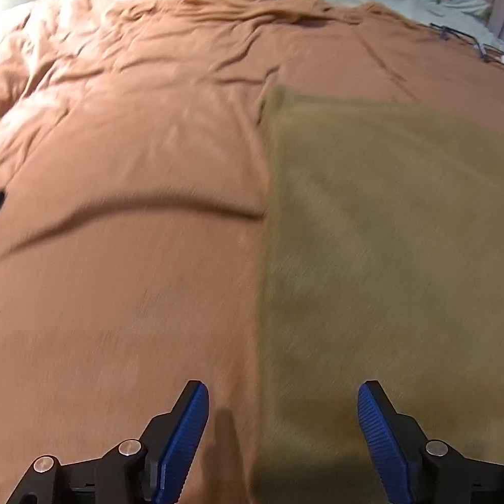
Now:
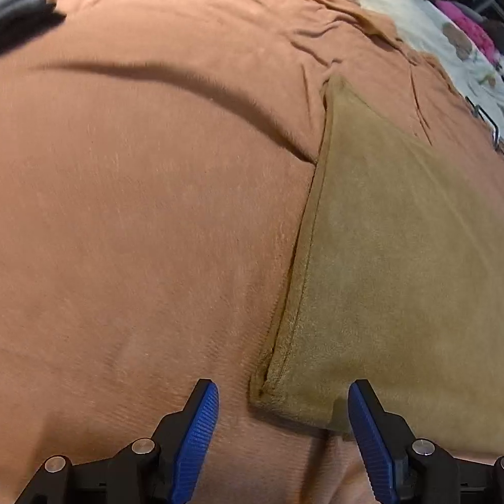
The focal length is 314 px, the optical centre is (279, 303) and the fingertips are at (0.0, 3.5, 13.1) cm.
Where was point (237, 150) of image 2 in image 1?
[182, 250]
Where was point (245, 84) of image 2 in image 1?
[175, 168]
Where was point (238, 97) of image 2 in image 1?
[167, 195]
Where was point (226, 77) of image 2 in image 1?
[153, 175]
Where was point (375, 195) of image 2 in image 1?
[349, 207]
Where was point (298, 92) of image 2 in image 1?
[233, 137]
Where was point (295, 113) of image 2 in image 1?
[234, 166]
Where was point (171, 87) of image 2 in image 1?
[106, 219]
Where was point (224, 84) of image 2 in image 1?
[150, 189]
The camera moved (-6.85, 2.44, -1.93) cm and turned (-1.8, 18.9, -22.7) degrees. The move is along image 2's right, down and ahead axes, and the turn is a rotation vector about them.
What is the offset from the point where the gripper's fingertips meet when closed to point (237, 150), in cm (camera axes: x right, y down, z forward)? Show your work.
In image 1: (182, 250)
Lens distortion: significant, but it mostly cancels in the depth
Corrected for the turn = (182, 250) rotated by (1.8, -18.9, 22.7) degrees = (90, 169)
Disparity in x = 90 − 237 = -147 px
Pixels from centre = 90 − 279 = -189 px
Depth = (focal length × move right − pixels from centre × move ahead) / disparity = (314 × (-6.85) − (-189) × (-1.93)) / (-147) = (-2150.9 − 364.77) / (-147) = -2515.67 / (-147) = 17.1 cm
Right of the camera ≈ -2.6 cm
Down from the camera ≈ -9.2 cm
From the fingertips = (right, down, depth) − fingertips = (-2.6, -9.2, 17.1) − (0.0, 3.5, 13.1) = (-2.6, -12.7, 4.0) cm
Is that point where the fingertips would close? no
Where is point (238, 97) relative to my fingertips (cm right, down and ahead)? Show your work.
In image 1: (167, 195)
Lens distortion: significant, but it mostly cancels in the depth
Corrected for the turn = (167, 195) rotated by (1.8, -18.9, 22.7) degrees = (97, 100)
Disparity in x = 97 − 238 = -141 px
Pixels from centre = 97 − 279 = -182 px
Depth = (focal length × move right − pixels from centre × move ahead) / disparity = (314 × (-6.85) − (-182) × (-1.93)) / (-141) = (-2150.9 − 351.26) / (-141) = -2502.16 / (-141) = 17.7 cm
Right of the camera ≈ -2.8 cm
Down from the camera ≈ -13.9 cm
From the fingertips = (right, down, depth) − fingertips = (-2.8, -13.9, 17.7) − (0.0, 3.5, 13.1) = (-2.8, -17.4, 4.6) cm
Is that point where the fingertips would close? no
